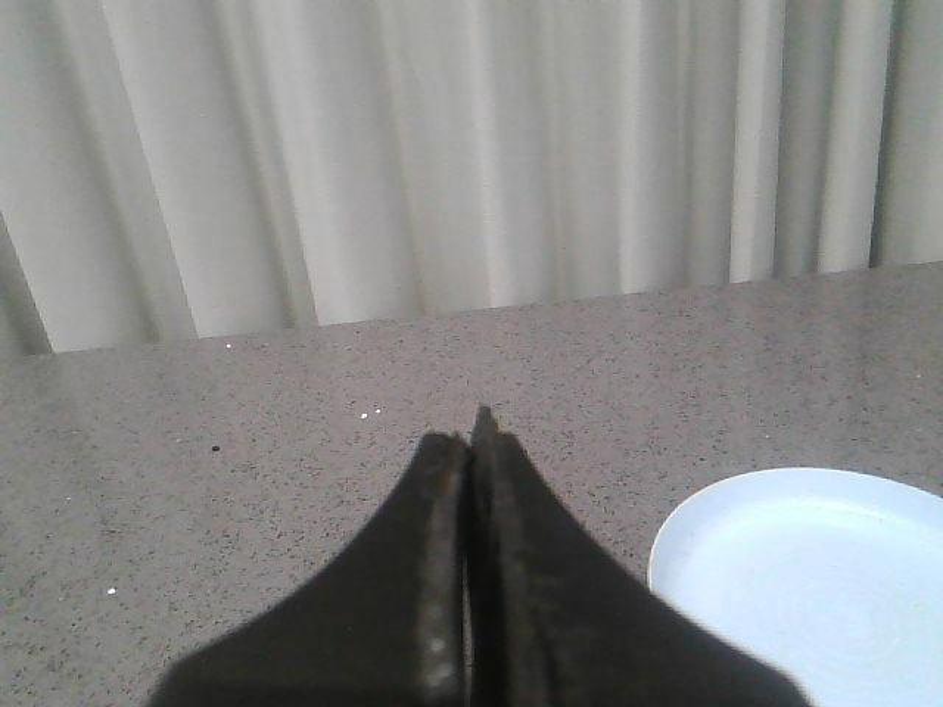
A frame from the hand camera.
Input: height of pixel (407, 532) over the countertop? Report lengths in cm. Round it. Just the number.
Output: 24
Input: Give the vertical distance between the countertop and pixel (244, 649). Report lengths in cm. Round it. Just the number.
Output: 25
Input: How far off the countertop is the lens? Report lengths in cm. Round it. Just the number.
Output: 30
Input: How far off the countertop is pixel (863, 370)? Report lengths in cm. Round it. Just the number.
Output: 0
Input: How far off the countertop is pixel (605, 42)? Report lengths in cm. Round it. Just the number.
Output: 24
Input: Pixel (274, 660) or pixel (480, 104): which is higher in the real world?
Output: pixel (274, 660)
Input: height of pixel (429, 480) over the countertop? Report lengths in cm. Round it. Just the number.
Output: 24
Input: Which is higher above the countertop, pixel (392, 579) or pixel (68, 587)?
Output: pixel (392, 579)
